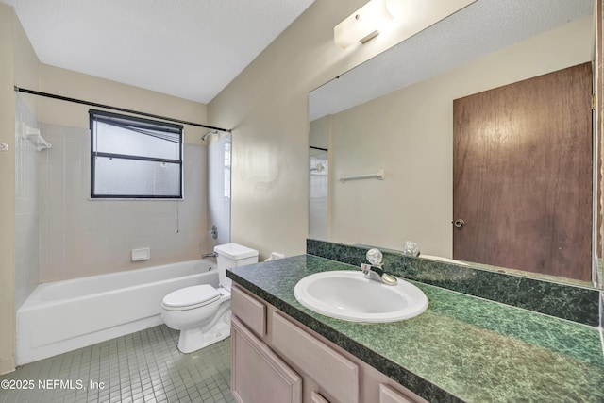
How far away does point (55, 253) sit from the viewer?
238 centimetres

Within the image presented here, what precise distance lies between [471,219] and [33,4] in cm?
292

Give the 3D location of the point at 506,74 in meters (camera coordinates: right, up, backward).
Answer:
(0.71, 0.44, -0.83)

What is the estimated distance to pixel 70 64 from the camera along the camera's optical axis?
235 cm

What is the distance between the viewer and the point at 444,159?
3.28 ft

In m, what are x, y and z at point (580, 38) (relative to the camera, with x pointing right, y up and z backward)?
(0.83, 0.48, -0.71)

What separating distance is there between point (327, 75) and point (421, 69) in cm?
59

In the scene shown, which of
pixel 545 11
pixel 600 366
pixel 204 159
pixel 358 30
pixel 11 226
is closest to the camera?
pixel 600 366

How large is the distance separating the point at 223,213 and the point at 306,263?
1871 mm

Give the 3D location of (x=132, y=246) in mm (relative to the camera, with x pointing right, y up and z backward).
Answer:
(-1992, -533, -2818)

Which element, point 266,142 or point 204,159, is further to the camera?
point 204,159

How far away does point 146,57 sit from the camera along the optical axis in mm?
2234

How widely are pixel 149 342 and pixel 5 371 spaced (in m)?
0.83

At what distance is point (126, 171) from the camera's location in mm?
2822

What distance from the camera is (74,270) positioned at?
2.47 metres

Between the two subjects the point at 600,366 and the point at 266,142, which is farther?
the point at 266,142

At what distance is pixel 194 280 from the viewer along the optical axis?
2.44 m

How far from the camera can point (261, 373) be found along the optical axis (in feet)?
3.30

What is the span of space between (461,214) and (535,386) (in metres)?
0.61

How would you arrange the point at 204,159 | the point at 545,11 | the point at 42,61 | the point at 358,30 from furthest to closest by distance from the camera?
1. the point at 204,159
2. the point at 42,61
3. the point at 358,30
4. the point at 545,11

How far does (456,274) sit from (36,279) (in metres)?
3.35

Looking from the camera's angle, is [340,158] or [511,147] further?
[340,158]

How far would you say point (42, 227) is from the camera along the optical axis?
7.61 feet
